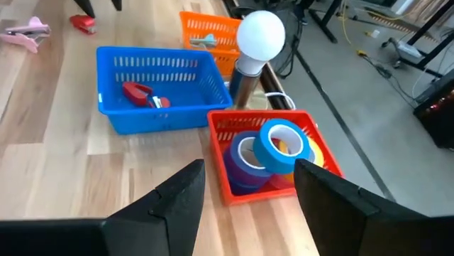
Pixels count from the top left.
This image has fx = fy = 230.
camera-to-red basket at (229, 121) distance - 300 mm
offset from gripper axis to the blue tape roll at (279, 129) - right by 46 mm, down by 40 mm
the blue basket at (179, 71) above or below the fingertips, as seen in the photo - above
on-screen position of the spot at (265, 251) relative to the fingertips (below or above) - below
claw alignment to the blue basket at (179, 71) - left by 91 mm, up by 13 mm
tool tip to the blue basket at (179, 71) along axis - 264 mm
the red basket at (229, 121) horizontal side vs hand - left
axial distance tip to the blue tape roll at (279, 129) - 158 mm
